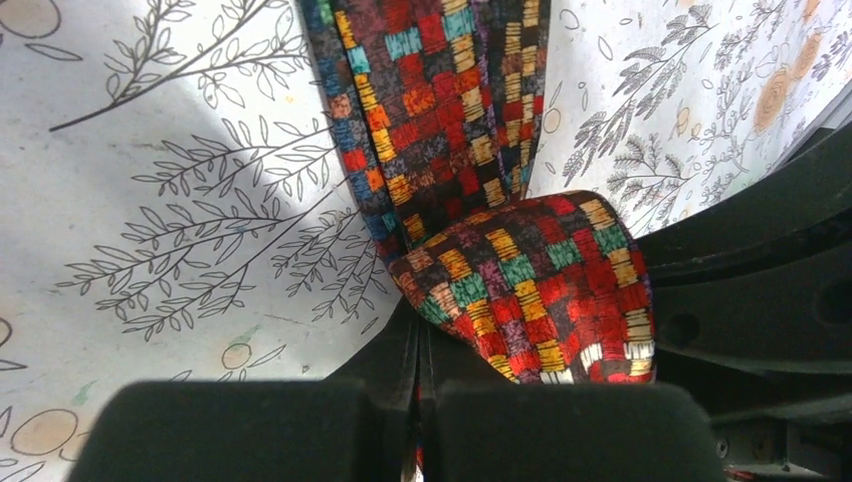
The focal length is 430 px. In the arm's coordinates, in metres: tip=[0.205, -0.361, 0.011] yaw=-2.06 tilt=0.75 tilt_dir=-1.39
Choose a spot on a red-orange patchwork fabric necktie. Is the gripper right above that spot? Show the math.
Red-orange patchwork fabric necktie: pixel (515, 268)
Spot straight below the gripper: (414, 294)
Error right in the picture ≈ -0.004 m
Error up in the picture ≈ 0.032 m
Picture right, in the arm's axes = (cos(yaw), sin(yaw)) = (cos(-2.06), sin(-2.06)) = (-0.470, -0.883)
Picture up, in the arm's axes = (-sin(yaw), cos(yaw)) = (0.883, -0.470)
Move = error right × picture right + error up × picture up = -0.004 × (-0.470, -0.883) + 0.032 × (0.883, -0.470) = (0.030, -0.012) m
Goal = tip + move = (0.205, -0.361) + (0.030, -0.012) = (0.235, -0.373) m
Distance to move = √(0.030² + (-0.012)²) = 0.032 m
Lined up (within 0.02 m)? 0.032 ≥ 0.02, so no
